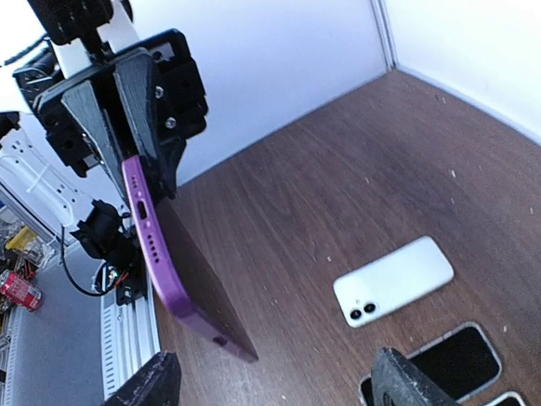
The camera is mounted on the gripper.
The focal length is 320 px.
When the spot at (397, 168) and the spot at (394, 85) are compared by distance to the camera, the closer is the spot at (397, 168).
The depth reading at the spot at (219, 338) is 118 mm.
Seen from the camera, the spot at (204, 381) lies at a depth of 367 mm.
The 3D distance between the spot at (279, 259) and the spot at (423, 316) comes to 220 mm.
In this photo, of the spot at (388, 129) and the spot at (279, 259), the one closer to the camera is the spot at (279, 259).
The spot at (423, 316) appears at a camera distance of 322 mm.
